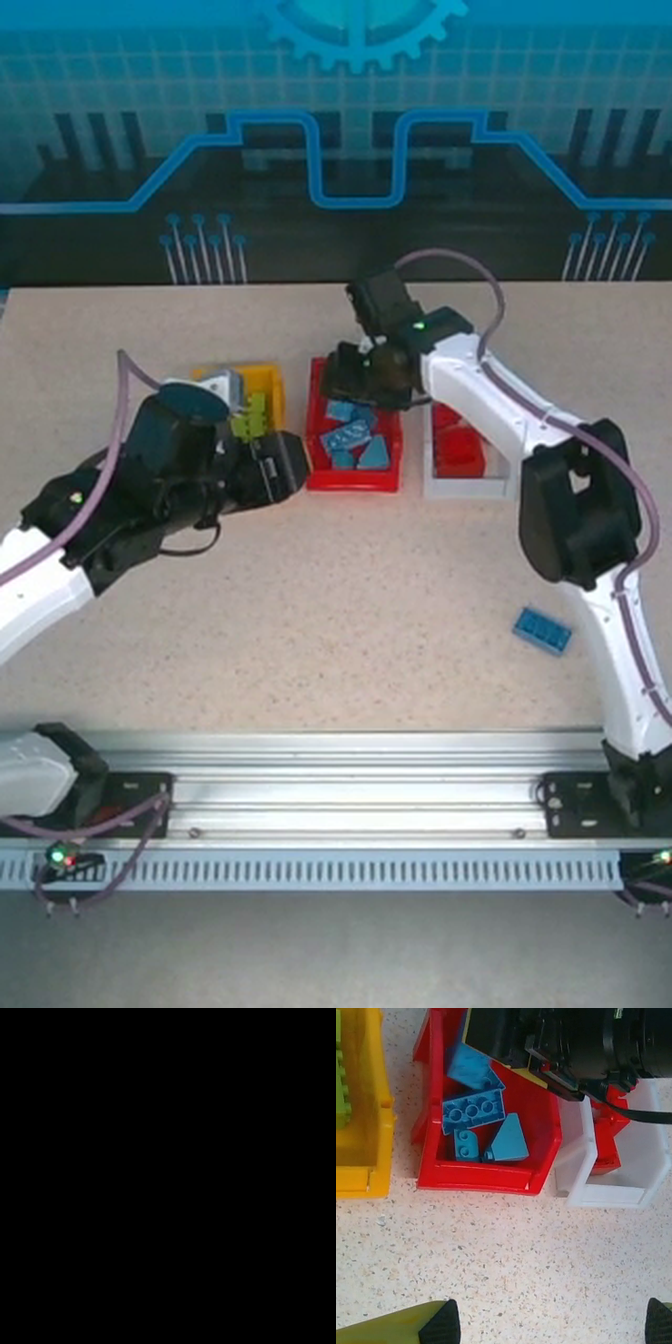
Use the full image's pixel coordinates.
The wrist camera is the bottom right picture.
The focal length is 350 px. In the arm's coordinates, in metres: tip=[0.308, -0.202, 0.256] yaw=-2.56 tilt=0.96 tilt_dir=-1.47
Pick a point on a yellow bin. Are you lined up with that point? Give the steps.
Yellow bin: pixel (377, 1109)
Where the gripper would land, going straight down: (390, 1315)
Error right in the image ≈ -0.042 m
Error up in the image ≈ 0.140 m
Image right, in the arm's axes = (cos(yaw), sin(yaw)) = (cos(-2.56), sin(-2.56)) = (-0.836, -0.549)
Image up, in the arm's axes = (-sin(yaw), cos(yaw)) = (0.549, -0.836)
Move = error right * image right + error up * image up = -0.042 * (-0.836, -0.549) + 0.140 * (0.549, -0.836) = (0.112, -0.094) m
Goal = tip + move = (0.308, -0.202) + (0.112, -0.094) = (0.420, -0.296) m
Length of the move = sqrt(0.112^2 + (-0.094)^2) = 0.146 m
Lined up (within 0.02 m)? 0.146 >= 0.02, so no
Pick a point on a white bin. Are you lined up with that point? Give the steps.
White bin: pixel (648, 1167)
Where the gripper would land, going straight down: (390, 1315)
Error right in the image ≈ 0.257 m
Error up in the image ≈ 0.170 m
Image right, in the arm's axes = (cos(yaw), sin(yaw)) = (cos(-2.56), sin(-2.56)) = (-0.836, -0.549)
Image up, in the arm's axes = (-sin(yaw), cos(yaw)) = (0.549, -0.836)
Move = error right * image right + error up * image up = 0.257 * (-0.836, -0.549) + 0.170 * (0.549, -0.836) = (-0.122, -0.283) m
Goal = tip + move = (0.308, -0.202) + (-0.122, -0.283) = (0.186, -0.485) m
Length of the move = sqrt((-0.122)^2 + (-0.283)^2) = 0.308 m
Lined up (within 0.02 m)? 0.308 >= 0.02, so no
